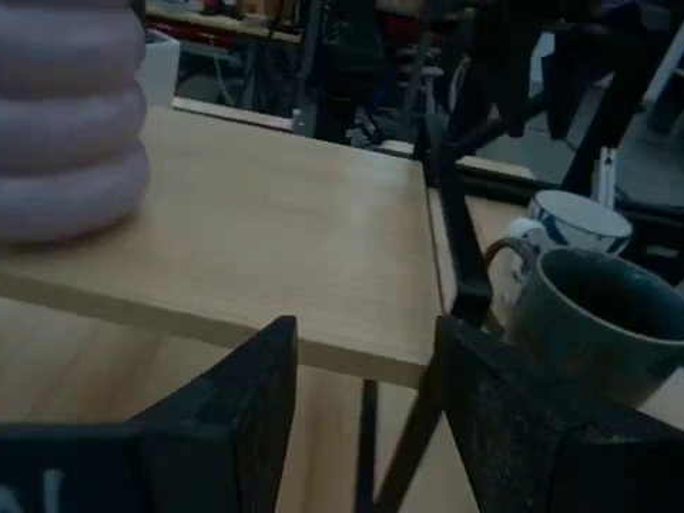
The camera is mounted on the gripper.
Input: does the surface at <87, 137> sit closer to the lens than the surface at <242, 361> does
Write 1 for yes and 0 for no.
Output: 0
Input: Compute the depth of the surface at <116, 181> in camera coordinates.
Output: Approximately 6.4 inches
Input: Please report the distance between the lens and the surface at <84, 235>.
Output: Approximately 6.8 inches
Input: Distance between the surface at <550, 234> and the surface at <84, 235> please
Output: Approximately 13.6 inches
Input: I'd like the distance from the camera to the surface at <392, 238>.
Output: Approximately 8.5 inches
Input: quick q: the surface at <550, 234> under 40 inches from the cam? Write 1 for yes and 0 for no.
Output: 1
Input: depth from camera for the surface at <396, 284>
Output: Approximately 7.3 inches
